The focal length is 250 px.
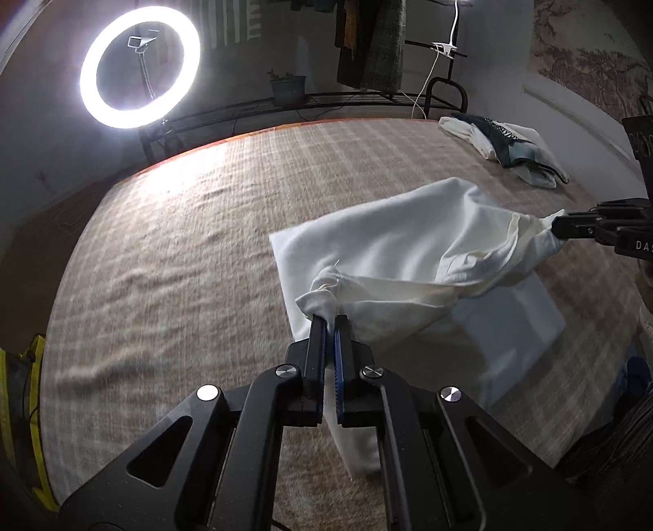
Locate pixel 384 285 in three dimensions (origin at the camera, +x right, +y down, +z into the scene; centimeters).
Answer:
(3.5, 1.5, 15.0)

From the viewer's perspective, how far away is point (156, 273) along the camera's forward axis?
219mm

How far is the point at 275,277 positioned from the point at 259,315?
1.50 inches

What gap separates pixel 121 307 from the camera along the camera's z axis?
194mm

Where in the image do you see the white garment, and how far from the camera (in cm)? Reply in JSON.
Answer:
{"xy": [392, 245], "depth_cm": 22.3}

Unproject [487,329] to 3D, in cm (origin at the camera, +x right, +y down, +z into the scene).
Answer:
(13.1, 5.6, 16.9)

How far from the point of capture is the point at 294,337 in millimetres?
173

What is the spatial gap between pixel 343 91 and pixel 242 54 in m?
0.572

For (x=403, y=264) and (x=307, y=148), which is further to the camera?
(x=307, y=148)

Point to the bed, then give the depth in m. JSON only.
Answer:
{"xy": [184, 245], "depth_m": 0.241}

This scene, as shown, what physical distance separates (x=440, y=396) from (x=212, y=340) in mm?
167

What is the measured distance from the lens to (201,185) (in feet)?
1.042

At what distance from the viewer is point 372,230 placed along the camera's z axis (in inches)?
9.11

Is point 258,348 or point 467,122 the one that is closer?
point 258,348

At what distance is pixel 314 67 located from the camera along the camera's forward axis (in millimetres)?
1058

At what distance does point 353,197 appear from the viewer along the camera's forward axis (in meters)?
0.286

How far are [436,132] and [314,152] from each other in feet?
0.953

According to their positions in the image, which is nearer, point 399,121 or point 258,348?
point 258,348

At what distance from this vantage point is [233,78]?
0.976 m
